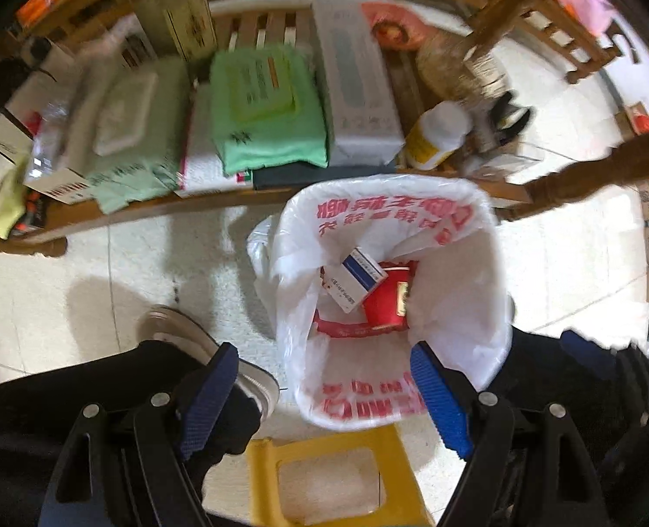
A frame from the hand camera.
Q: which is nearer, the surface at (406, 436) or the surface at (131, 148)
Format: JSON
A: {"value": "surface at (131, 148)"}
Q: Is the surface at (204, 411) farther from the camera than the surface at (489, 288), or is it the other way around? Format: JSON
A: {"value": "surface at (489, 288)"}
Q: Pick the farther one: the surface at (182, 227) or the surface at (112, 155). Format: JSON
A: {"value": "surface at (182, 227)"}
